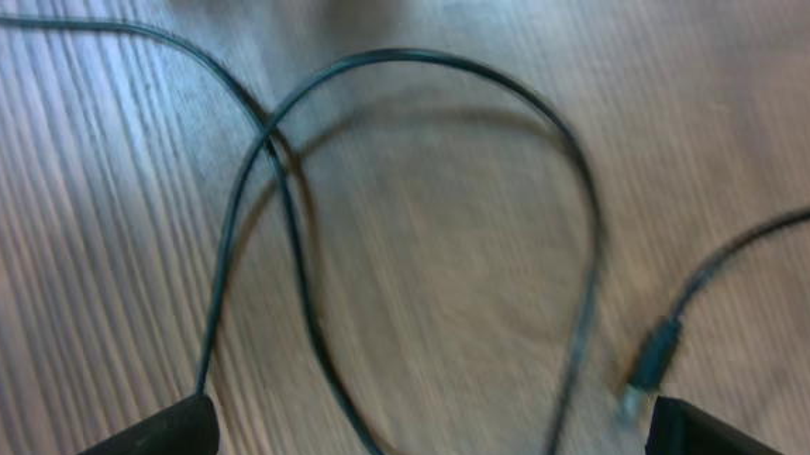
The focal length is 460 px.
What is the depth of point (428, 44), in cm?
14.7
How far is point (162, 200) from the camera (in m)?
0.168
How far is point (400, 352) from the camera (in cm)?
15.5
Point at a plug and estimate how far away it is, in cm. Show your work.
Location: (661, 343)
Edge pixels: (623, 423), (673, 317)
Apparent size = sqrt((673 - 623)**2 + (423 - 317)**2) = 117 px
Real size ~ 3.7 cm
Depth = focal length * real size / apparent size = 460 * 3.7 / 117 = 14.5 cm
